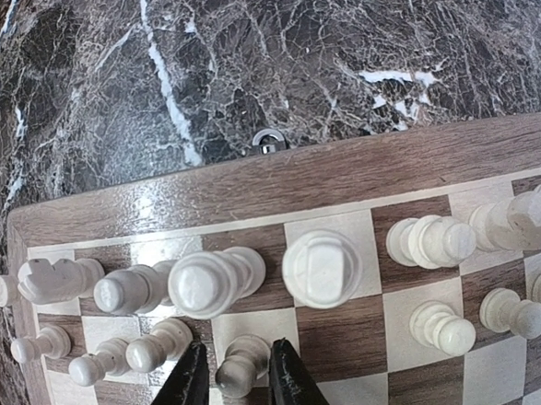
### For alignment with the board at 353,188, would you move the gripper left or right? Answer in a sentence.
In the photo, the board at 353,188 is found to the right of the gripper.

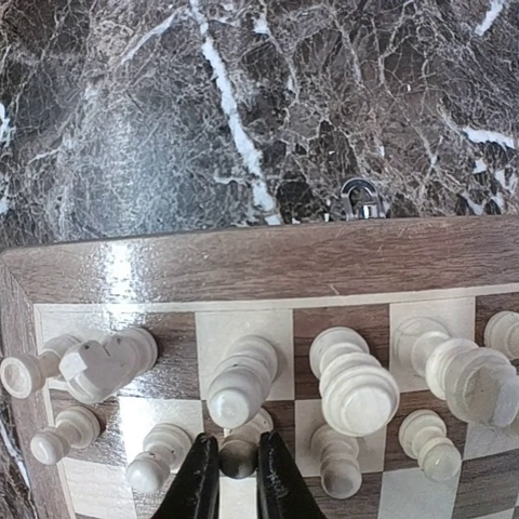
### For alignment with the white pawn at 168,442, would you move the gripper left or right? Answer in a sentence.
In the photo, the white pawn at 168,442 is found to the left of the gripper.

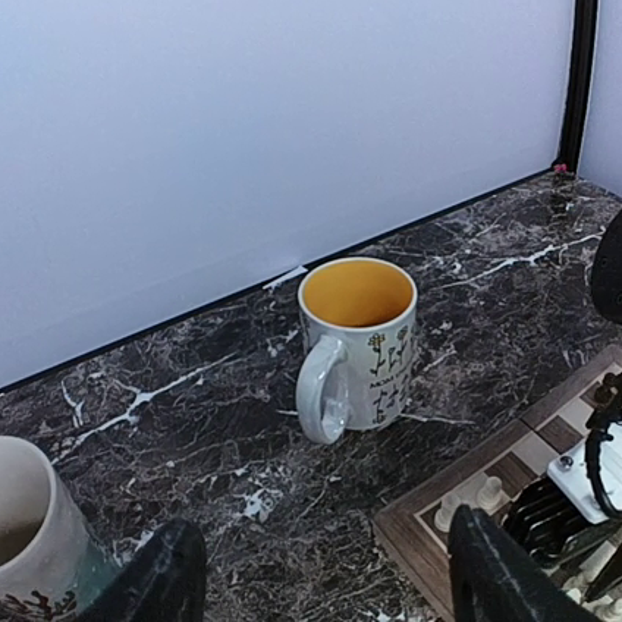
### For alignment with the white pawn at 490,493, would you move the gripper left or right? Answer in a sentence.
In the photo, the white pawn at 490,493 is found to the right of the gripper.

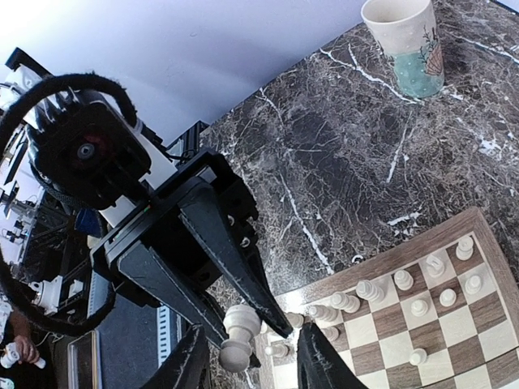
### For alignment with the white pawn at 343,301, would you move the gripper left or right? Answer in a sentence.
In the photo, the white pawn at 343,301 is found to the right of the gripper.

